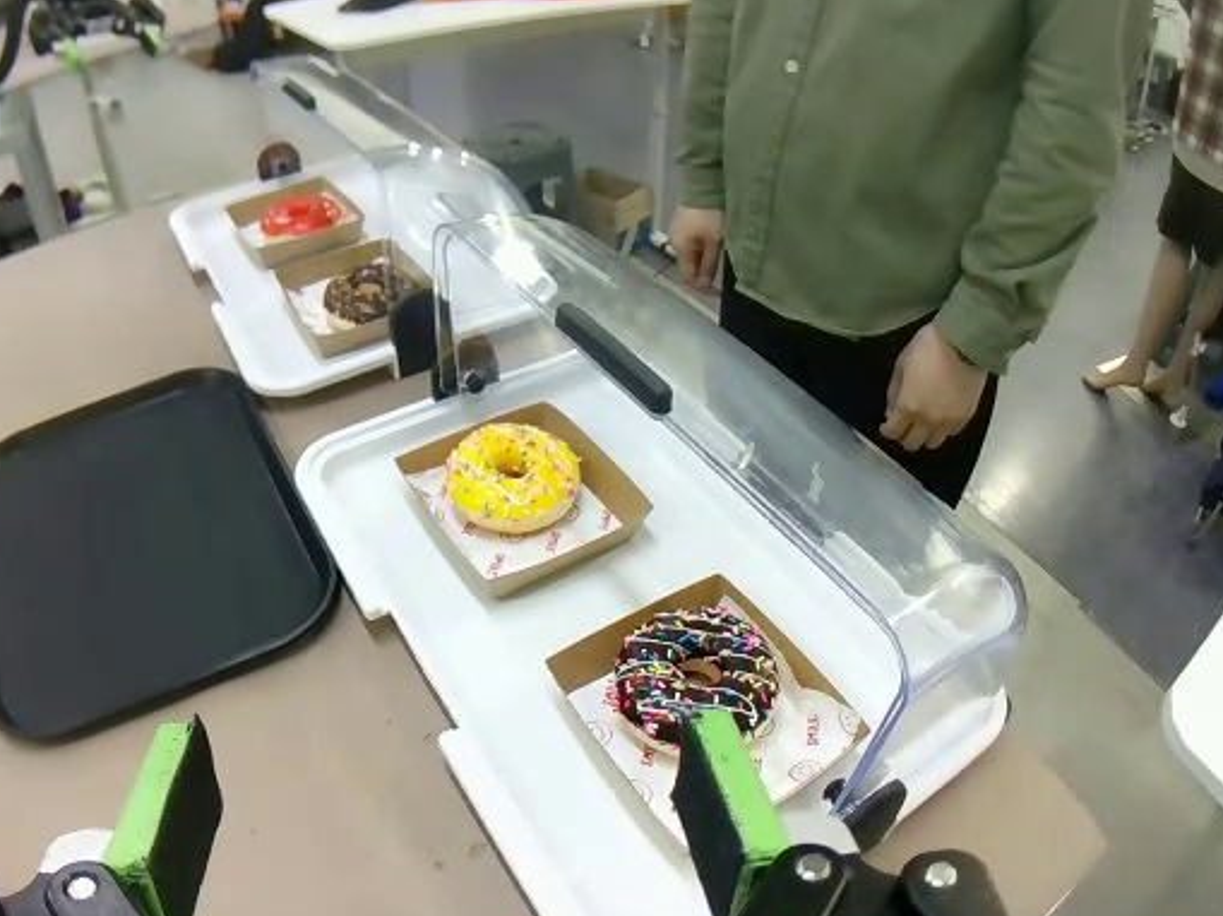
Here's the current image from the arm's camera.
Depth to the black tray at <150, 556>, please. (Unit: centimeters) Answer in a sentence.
The range from the camera to the black tray at <150, 556> is 60.7 cm.
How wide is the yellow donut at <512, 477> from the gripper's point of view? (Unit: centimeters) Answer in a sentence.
The width across the yellow donut at <512, 477> works out to 9.1 cm.
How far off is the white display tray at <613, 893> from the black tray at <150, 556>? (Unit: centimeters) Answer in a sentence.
In the real scene, the black tray at <150, 556> and the white display tray at <613, 893> are separated by 40.5 cm, point to point.
